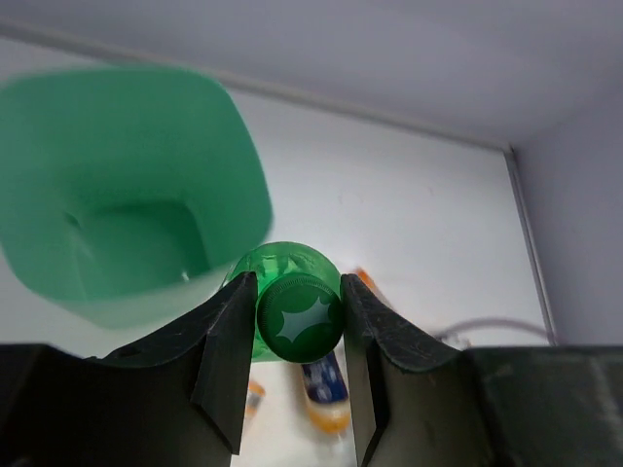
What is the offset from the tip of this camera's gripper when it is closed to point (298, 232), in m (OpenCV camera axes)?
(-0.021, -0.028, 0.491)

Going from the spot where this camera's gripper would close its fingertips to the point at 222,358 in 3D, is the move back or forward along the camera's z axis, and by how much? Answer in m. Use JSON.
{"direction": "back", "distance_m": 0.061}

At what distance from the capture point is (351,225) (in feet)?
2.25

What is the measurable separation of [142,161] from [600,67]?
829 mm

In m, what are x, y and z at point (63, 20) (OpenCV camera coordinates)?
(-0.391, -0.340, 0.588)

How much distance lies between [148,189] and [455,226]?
57.9 centimetres

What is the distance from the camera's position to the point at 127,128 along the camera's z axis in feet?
1.33

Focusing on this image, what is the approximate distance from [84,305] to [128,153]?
0.24 metres

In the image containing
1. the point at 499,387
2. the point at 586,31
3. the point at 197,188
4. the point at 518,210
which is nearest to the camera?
the point at 499,387

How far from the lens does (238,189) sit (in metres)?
0.41

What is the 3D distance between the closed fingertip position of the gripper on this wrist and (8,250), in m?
0.23

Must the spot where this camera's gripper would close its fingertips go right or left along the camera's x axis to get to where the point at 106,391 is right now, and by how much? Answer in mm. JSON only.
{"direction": "left", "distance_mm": 19}

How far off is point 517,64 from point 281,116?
45.1 centimetres

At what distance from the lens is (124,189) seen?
0.51 m

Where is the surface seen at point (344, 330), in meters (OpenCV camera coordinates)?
(0.010, 0.031, 0.131)

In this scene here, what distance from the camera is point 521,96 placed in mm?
787

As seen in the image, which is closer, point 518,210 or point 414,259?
point 414,259

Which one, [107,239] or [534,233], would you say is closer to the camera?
[107,239]

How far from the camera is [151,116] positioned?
0.40 metres

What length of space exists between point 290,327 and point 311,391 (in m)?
0.43

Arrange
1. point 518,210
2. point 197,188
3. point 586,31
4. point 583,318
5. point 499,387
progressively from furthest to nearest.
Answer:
point 518,210 > point 583,318 > point 586,31 > point 197,188 > point 499,387

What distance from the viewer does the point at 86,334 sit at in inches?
18.84

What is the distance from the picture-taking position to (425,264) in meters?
0.72

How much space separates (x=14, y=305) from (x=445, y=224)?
28.11 inches

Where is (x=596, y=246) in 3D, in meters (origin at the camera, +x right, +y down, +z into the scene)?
(0.569, 0.015, 0.760)

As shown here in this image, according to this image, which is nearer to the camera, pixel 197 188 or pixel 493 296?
pixel 197 188

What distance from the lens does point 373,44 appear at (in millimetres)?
653
